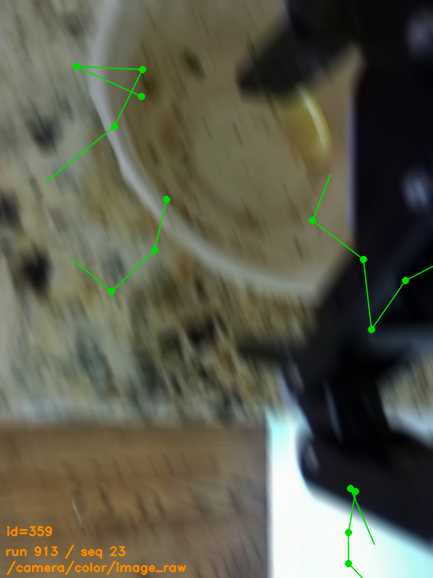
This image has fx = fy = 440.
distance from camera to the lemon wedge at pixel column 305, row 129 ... 29.0 cm.
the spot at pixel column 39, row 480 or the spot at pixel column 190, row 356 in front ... The spot at pixel column 190, row 356.
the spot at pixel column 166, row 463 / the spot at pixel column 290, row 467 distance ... 31.8 cm.
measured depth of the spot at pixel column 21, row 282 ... 22.8 cm.
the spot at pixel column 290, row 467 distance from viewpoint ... 113.2 cm.
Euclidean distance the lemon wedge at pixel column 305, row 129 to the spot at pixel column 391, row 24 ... 22.5 cm.
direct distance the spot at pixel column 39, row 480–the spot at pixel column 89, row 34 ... 101.0 cm.
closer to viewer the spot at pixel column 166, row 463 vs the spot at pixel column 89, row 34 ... The spot at pixel column 89, row 34.
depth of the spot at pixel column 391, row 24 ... 7.5 cm.
